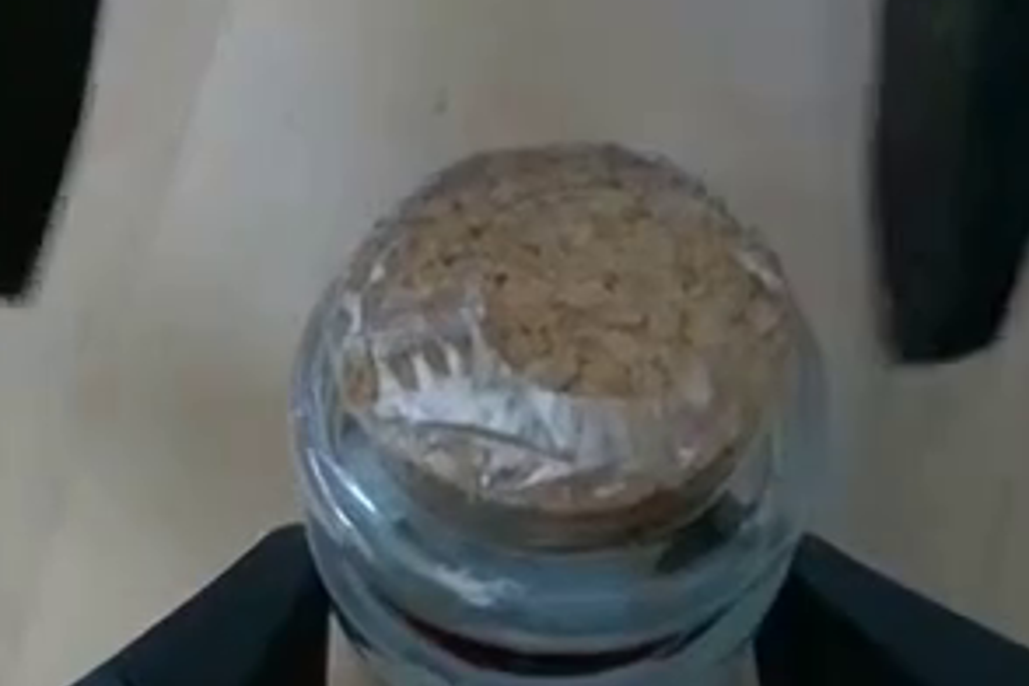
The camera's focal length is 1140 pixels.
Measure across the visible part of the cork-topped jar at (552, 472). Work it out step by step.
Real size ≈ 3.4 cm
Opposite edges: (302, 472), (803, 472)
Size in the image = 803 − 302 = 501 px
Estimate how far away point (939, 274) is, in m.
0.068
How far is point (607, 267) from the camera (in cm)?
7.6
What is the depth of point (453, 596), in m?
0.075
